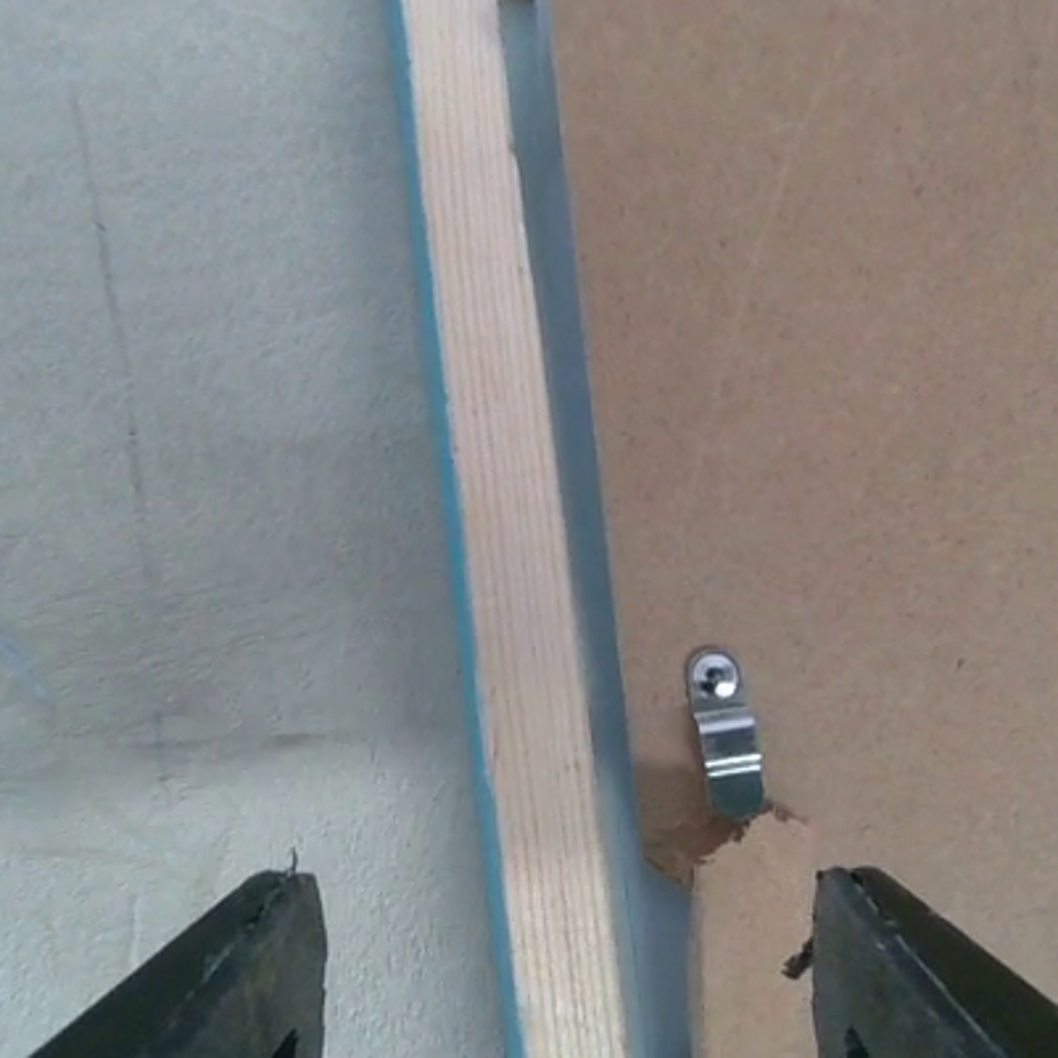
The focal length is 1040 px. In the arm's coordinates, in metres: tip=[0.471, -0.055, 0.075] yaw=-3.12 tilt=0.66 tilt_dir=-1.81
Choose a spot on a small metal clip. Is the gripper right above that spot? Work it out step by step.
Small metal clip: pixel (726, 732)
Spot straight below the gripper: (500, 874)
Gap right in the image ≈ 0.036 m
Gap up in the image ≈ 0.019 m
Image right, in the arm's axes = (cos(yaw), sin(yaw)) = (cos(-3.12), sin(-3.12)) = (-1.000, -0.022)
Image up, in the arm's axes = (-sin(yaw), cos(yaw)) = (0.022, -1.000)
Move = gap right · image right + gap up · image up = 0.036 · (-1.000, -0.022) + 0.019 · (0.022, -1.000) = (-0.036, -0.020) m
Goal = tip + move = (0.471, -0.055) + (-0.036, -0.020) = (0.435, -0.075) m
Length of the move = √((-0.036)² + (-0.020)²) = 0.041 m
Lined up (within 0.02 m)? 0.041 ≥ 0.02, so no
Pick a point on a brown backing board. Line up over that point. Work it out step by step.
Brown backing board: pixel (985, 233)
Spot straight below the gripper: (500, 874)
Gap right in the image ≈ 0.088 m
Gap up in the image ≈ 0.106 m
Image right, in the arm's axes = (cos(yaw), sin(yaw)) = (cos(-3.12), sin(-3.12)) = (-1.000, -0.022)
Image up, in the arm's axes = (-sin(yaw), cos(yaw)) = (0.022, -1.000)
Move = gap right · image right + gap up · image up = 0.088 · (-1.000, -0.022) + 0.106 · (0.022, -1.000) = (-0.086, -0.108) m
Goal = tip + move = (0.471, -0.055) + (-0.086, -0.108) = (0.385, -0.163) m
Length of the move = √((-0.086)² + (-0.108)²) = 0.138 m
Lined up before the move (within 0.02 m)? 0.138 ≥ 0.02, so no
